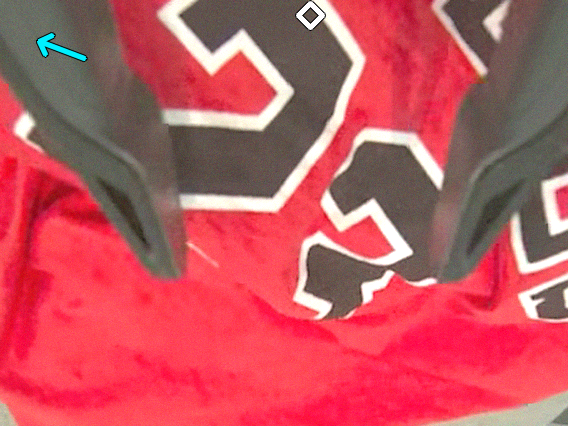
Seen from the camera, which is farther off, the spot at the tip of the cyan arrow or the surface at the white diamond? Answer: The surface at the white diamond.
